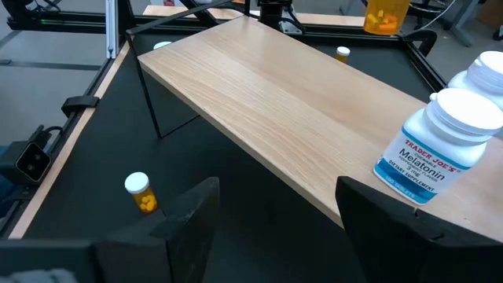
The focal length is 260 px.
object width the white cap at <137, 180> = 27 millimeters
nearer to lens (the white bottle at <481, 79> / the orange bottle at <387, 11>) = the white bottle
